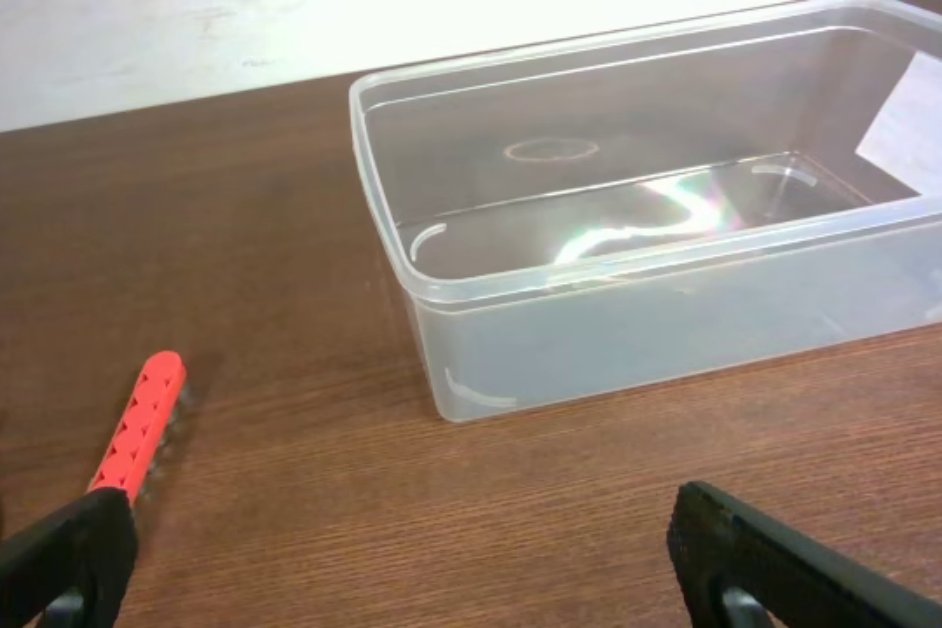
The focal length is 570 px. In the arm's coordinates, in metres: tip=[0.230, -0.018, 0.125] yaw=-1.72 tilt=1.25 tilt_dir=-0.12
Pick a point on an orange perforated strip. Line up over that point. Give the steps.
Orange perforated strip: pixel (150, 409)
Going straight down, the gripper lands: below the picture
Error right in the picture: about -0.130 m
Error up in the picture: about 0.114 m
Picture right, in the arm's axes = (cos(yaw), sin(yaw)) = (cos(-1.72), sin(-1.72)) = (-0.149, -0.989)
Picture up, in the arm's axes = (-sin(yaw), cos(yaw)) = (0.989, -0.149)
Move = error right * picture right + error up * picture up = -0.130 * (-0.149, -0.989) + 0.114 * (0.989, -0.149) = (0.132, 0.112) m
Goal = tip + move = (0.230, -0.018) + (0.132, 0.112) = (0.362, 0.094) m
Length of the move = sqrt(0.132^2 + 0.112^2) = 0.173 m
Already lined up (within 0.02 m)? 0.173 >= 0.02, so no
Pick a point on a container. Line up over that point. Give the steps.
Container: pixel (667, 192)
Going straight down, the gripper lands: below the picture
Error right in the picture: about 0.163 m
Error up in the picture: about 0.285 m
Picture right, in the arm's axes = (cos(yaw), sin(yaw)) = (cos(-1.72), sin(-1.72)) = (-0.149, -0.989)
Picture up, in the arm's axes = (-sin(yaw), cos(yaw)) = (0.989, -0.149)
Move = error right * picture right + error up * picture up = 0.163 * (-0.149, -0.989) + 0.285 * (0.989, -0.149) = (0.258, -0.204) m
Goal = tip + move = (0.230, -0.018) + (0.258, -0.204) = (0.488, -0.222) m
Length of the move = sqrt(0.258^2 + (-0.204)^2) = 0.329 m
Already lined up (within 0.02 m)? 0.329 >= 0.02, so no
